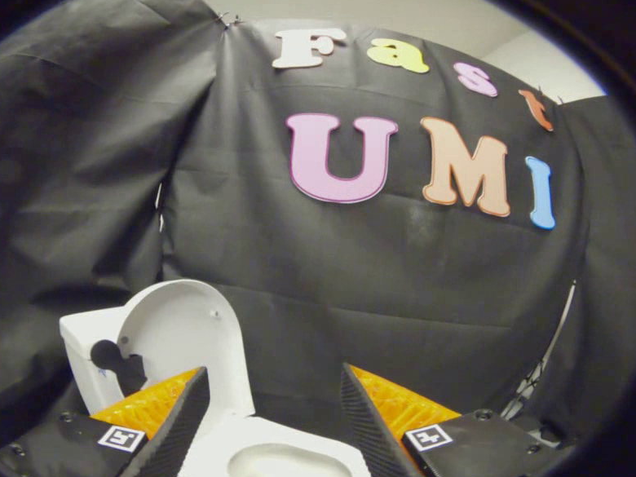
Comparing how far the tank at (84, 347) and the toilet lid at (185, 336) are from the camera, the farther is the toilet lid.
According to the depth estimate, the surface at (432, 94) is 27 inches from the camera.
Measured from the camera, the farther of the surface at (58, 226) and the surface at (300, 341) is the surface at (300, 341).
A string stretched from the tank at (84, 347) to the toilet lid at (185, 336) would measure 8 inches.
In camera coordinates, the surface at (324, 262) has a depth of 28 inches.
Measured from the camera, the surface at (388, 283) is 27 inches away.
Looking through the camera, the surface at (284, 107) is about 29 inches away.
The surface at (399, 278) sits 27 inches from the camera.
